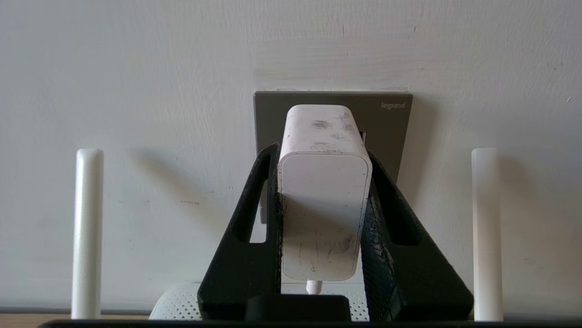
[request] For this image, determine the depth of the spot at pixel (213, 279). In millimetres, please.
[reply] 70 mm
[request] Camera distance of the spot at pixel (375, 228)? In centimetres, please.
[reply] 8.6 cm
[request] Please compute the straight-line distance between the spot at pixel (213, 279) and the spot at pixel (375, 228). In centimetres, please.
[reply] 4.7 cm
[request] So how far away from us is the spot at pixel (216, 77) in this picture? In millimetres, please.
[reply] 161 mm
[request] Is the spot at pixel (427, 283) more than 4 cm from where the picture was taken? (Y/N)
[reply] Y
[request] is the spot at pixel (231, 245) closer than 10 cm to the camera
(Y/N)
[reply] Y
